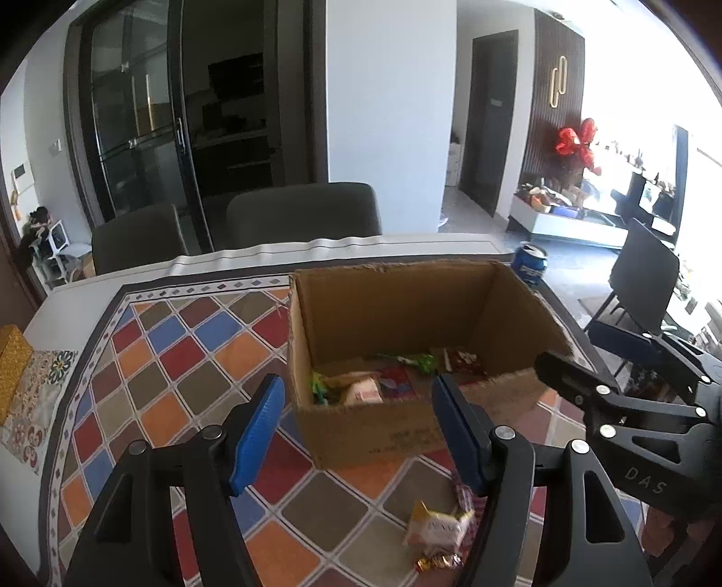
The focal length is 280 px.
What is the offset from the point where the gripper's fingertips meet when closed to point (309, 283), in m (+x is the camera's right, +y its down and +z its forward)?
(-0.046, -0.058, 0.134)

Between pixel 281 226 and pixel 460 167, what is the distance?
3258mm

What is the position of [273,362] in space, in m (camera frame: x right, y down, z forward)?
(-0.115, 0.076, 0.363)

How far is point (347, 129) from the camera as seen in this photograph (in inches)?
41.87

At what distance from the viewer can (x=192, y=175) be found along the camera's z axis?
1.152 meters

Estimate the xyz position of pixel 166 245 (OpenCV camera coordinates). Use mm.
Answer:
(-543, -175, 639)

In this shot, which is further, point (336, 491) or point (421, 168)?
point (421, 168)

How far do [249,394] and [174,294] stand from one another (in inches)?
12.11

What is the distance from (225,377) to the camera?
0.339 meters

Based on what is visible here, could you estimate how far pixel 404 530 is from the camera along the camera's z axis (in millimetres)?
205

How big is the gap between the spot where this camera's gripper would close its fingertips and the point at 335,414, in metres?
0.043

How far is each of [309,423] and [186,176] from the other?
1.524 m

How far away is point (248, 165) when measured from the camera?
8.866 feet

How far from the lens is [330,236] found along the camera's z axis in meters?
0.636

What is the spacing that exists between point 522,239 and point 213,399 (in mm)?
2609

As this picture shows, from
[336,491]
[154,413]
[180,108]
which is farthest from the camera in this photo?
[180,108]

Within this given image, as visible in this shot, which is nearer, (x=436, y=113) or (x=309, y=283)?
(x=309, y=283)

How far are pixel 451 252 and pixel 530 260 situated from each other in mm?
218

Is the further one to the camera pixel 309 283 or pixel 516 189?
pixel 516 189

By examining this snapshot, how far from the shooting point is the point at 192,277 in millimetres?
515

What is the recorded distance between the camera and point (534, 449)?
6.1 centimetres

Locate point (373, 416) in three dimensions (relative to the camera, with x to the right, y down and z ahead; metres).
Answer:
(0.010, 0.069, 0.168)

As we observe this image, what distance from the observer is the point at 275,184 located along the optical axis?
1457 millimetres

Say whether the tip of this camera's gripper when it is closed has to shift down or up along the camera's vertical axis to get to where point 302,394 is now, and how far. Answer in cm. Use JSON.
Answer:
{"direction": "down", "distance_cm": 3.0}

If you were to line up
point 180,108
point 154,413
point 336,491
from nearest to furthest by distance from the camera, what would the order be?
point 336,491
point 154,413
point 180,108

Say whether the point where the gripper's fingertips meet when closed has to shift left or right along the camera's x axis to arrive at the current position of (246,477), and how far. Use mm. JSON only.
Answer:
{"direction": "left", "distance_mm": 33}

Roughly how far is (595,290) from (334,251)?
91.05 inches
